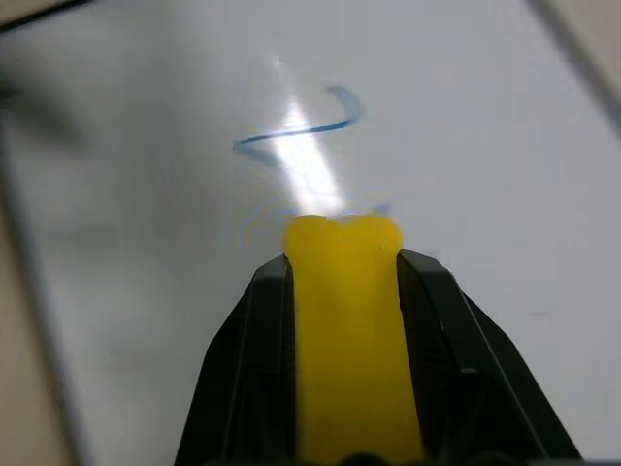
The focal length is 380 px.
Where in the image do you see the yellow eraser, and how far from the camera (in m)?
[345,329], 0.084 m

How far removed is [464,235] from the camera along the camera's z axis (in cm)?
12.9

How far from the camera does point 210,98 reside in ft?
0.446

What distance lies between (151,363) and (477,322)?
0.094 m

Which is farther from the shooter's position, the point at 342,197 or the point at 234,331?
the point at 342,197

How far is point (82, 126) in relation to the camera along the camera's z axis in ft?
0.432

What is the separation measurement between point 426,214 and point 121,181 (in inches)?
4.08

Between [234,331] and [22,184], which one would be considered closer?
[234,331]

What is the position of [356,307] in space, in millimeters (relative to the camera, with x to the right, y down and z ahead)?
(12, 17, 87)

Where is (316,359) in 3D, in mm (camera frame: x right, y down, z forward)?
(2, 27, 80)

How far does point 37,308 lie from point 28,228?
0.087 feet

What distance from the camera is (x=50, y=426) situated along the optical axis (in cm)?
11.2

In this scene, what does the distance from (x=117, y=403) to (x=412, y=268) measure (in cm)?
9.6

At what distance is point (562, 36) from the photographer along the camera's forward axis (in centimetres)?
14.6

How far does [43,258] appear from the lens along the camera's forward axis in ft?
0.402

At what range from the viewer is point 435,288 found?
0.248ft

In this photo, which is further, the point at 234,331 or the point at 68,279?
the point at 68,279

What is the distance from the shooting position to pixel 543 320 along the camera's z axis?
0.123m
